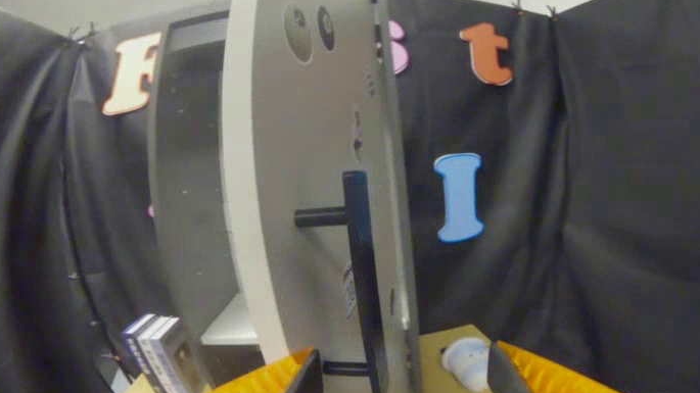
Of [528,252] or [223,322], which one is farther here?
[528,252]

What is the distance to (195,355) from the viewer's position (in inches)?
17.33

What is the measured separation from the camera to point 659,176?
0.603m

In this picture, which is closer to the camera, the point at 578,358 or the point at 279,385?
the point at 279,385

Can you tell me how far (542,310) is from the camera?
40.11 inches

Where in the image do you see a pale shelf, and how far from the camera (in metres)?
(230, 324), 0.528 metres

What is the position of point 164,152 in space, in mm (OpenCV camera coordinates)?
(-282, -80, 446)

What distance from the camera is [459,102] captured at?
941 millimetres

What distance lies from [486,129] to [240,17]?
3.162 feet

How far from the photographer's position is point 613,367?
2.246 ft

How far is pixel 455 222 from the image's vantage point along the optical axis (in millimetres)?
968

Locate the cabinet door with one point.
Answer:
(298, 250)

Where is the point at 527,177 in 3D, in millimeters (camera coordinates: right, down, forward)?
(558, -80, 955)

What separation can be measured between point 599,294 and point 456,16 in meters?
1.153

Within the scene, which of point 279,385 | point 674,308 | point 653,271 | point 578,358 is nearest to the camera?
point 279,385

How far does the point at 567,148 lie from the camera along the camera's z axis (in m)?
0.964

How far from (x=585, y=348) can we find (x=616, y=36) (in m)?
1.218

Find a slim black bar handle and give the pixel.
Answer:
(362, 281)

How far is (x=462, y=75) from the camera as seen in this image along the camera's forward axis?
3.074ft

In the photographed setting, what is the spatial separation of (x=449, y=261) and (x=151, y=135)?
2.896 feet
